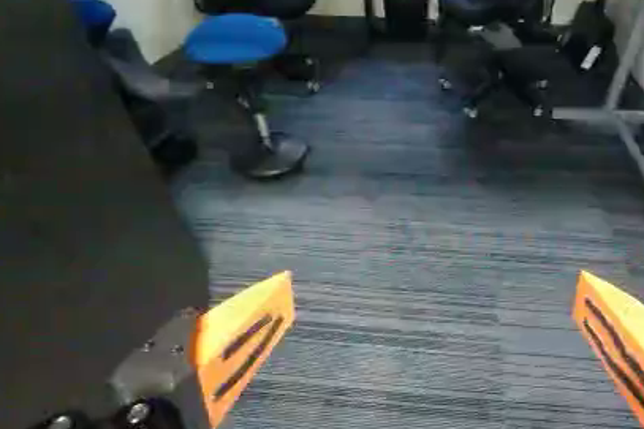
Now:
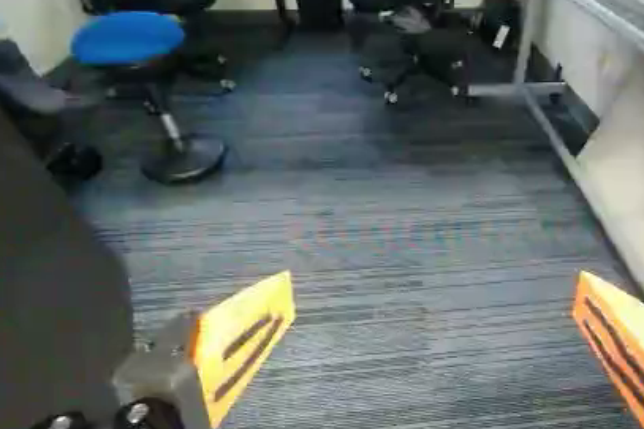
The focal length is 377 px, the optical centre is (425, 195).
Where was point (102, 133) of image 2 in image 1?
[198, 123]
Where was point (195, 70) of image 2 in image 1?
[286, 70]
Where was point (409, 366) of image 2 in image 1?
[475, 409]
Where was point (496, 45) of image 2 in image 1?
[584, 66]
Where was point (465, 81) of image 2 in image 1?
[550, 102]
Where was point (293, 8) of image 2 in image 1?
[381, 16]
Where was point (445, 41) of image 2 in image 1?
[531, 59]
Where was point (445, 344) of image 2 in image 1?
[516, 391]
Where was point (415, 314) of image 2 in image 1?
[485, 351]
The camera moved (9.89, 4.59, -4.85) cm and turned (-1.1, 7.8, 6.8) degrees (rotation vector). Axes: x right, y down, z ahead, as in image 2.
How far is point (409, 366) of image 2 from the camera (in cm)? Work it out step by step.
Match in image 1: (475, 409)
Lens distortion: small
With the camera's turn undone = (475, 409) rotated by (1.1, -7.8, -6.8) degrees = (447, 393)
Parallax in x = 447 − 409 = 38 px
Pixels from centre = 447 − 425 = 22 px
Depth = (focal length × move right − pixels from centre × move ahead) ÷ parallax = (377 × 9.89 − 22 × (-4.85)) ÷ 38 = (3728.53 − (-106.7)) ÷ 38 = 3835.23 ÷ 38 = 100.9 cm
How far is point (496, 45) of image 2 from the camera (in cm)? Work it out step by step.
Match in image 1: (584, 66)
Lens distortion: small
With the camera's turn undone = (584, 66) rotated by (1.1, -7.8, -6.8) degrees = (512, 49)
Parallax in x = 512 − 496 = 16 px
Pixels from centre = 512 − 425 = 87 px
Depth = (focal length × move right − pixels from centre × move ahead) ÷ parallax = (377 × 9.89 − 87 × (-4.85)) ÷ 16 = (3728.53 − (-421.95)) ÷ 16 = 4150.48 ÷ 16 = 259.4 cm
